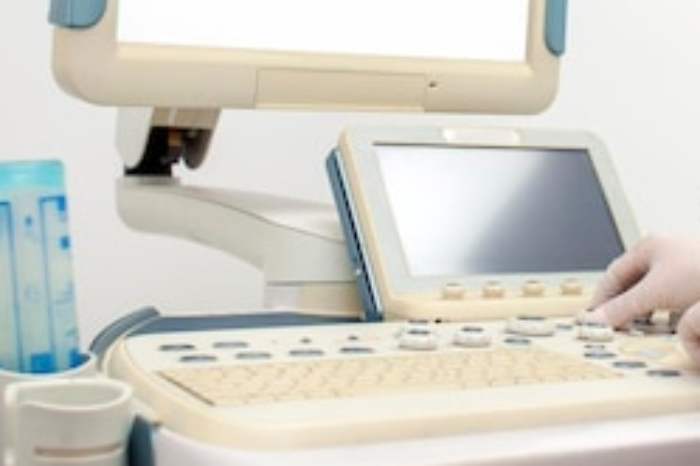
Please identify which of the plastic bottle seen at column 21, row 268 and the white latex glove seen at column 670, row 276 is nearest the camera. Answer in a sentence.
The nearer to the camera, of the plastic bottle seen at column 21, row 268 and the white latex glove seen at column 670, row 276, is the plastic bottle.
